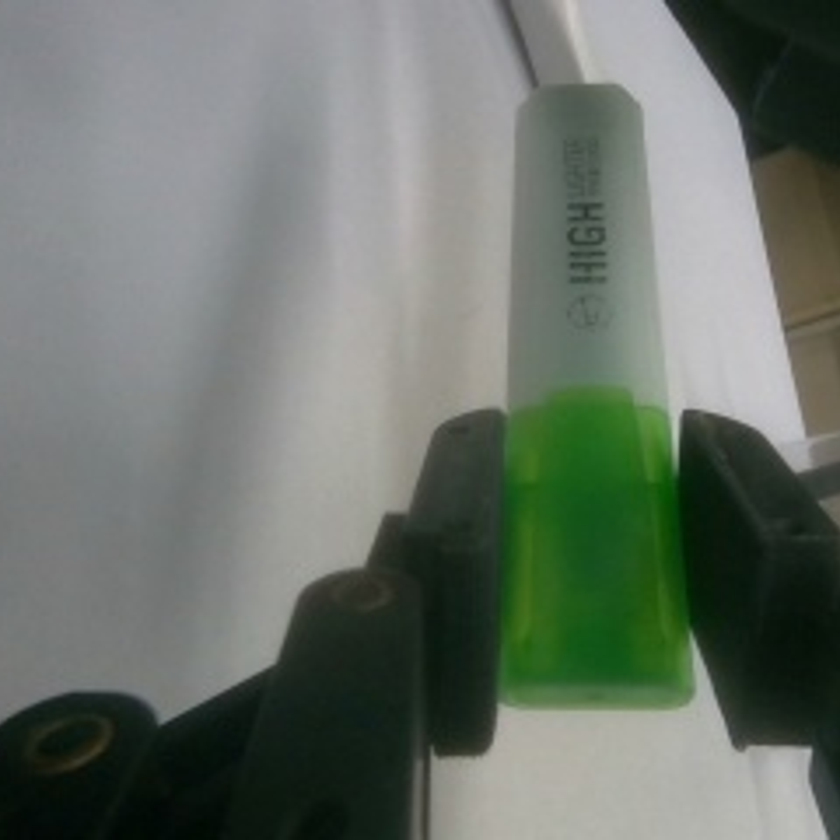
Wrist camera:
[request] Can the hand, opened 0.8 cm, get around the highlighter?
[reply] no
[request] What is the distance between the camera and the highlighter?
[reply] About 7.8 cm from the camera.
